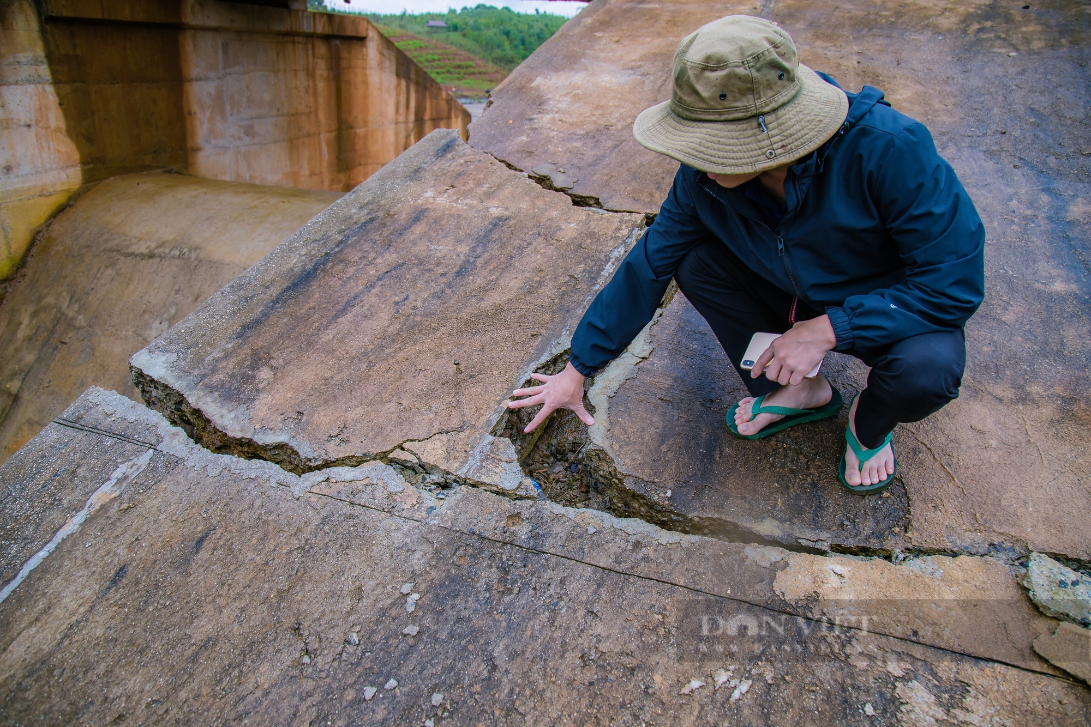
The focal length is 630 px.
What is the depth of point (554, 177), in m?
3.127
